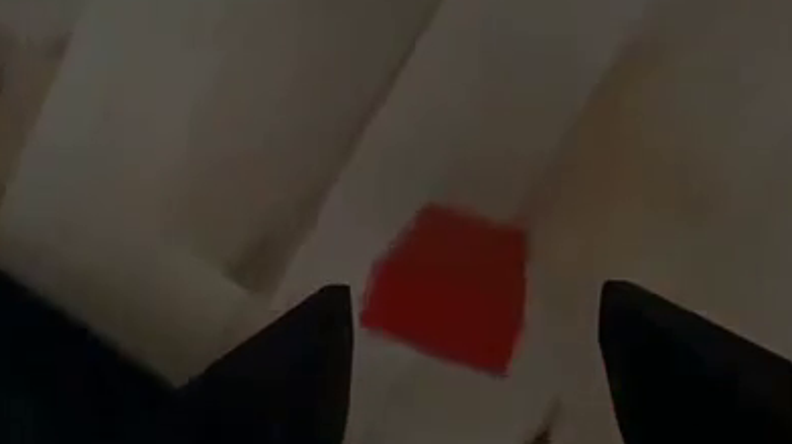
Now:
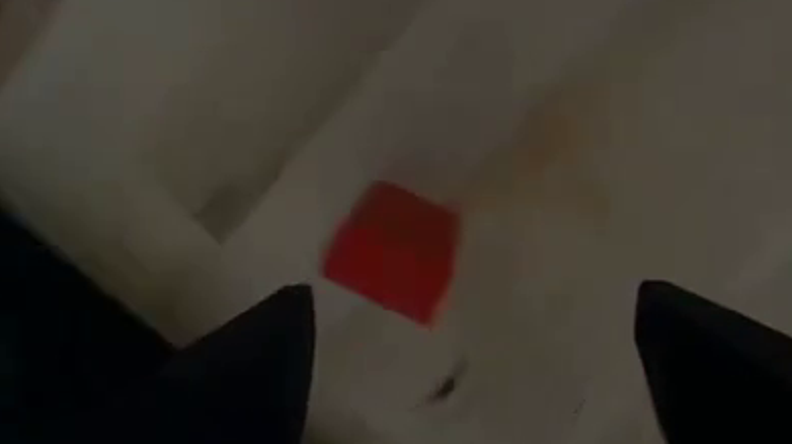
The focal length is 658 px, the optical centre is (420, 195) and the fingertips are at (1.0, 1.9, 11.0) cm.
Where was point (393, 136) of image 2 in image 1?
[438, 151]
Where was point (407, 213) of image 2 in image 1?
[465, 237]
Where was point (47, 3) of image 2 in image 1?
[48, 64]
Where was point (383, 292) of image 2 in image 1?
[448, 339]
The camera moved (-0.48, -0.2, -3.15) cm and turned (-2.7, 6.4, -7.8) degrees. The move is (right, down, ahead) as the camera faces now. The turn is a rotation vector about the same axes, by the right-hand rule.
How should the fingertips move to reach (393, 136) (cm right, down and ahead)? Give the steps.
Match in image 1: (438, 151)
Lens distortion: small
Corrected for the turn = (438, 151) rotated by (2.7, -6.4, 7.8) degrees = (372, 117)
Parallax in x = 372 − 393 = -21 px
Pixels from centre = 372 − 420 = -48 px
Depth = (focal length × move right − pixels from centre × move ahead) / parallax = (658 × (-0.48) − (-48) × (-3.15)) / (-21) = (-315.84 − 151.2) / (-21) = -467.04 / (-21) = 22.2 cm
Right of the camera = (x − centre x) × depth / focal length = (393 − 420) × 22.2 / 658 = -0.9 cm
Down from the camera = (y − centre y) × depth / focal length = (136 − 195) × 22.2 / 658 = -2.0 cm
Offset = (right, down, depth) − fingertips = (-0.9, -2.0, 22.2) − (1.0, 1.9, 11.0) = (-1.9, -3.9, 11.2) cm
If I closed now, would that point be between the fingertips? no
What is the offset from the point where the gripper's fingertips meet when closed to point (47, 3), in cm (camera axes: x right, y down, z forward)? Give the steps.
Match in image 1: (48, 64)
Lens distortion: small
Corrected for the turn = (48, 64) rotated by (2.7, -6.4, 7.8) degrees = (-35, -38)
Parallax in x = -35 − 47 = -82 px
Pixels from centre = -35 − 420 = -455 px
Depth = (focal length × move right − pixels from centre × move ahead) / parallax = (658 × (-0.48) − (-455) × (-3.15)) / (-82) = (-315.84 − 1433.25) / (-82) = -1749.09 / (-82) = 21.3 cm
Right of the camera ≈ -12.2 cm
Down from the camera ≈ -6.3 cm
Offset = (right, down, depth) − fingertips = (-12.2, -6.3, 21.3) − (1.0, 1.9, 11.0) = (-13.2, -8.2, 10.3) cm
If I closed now, would that point be between the fingertips? no
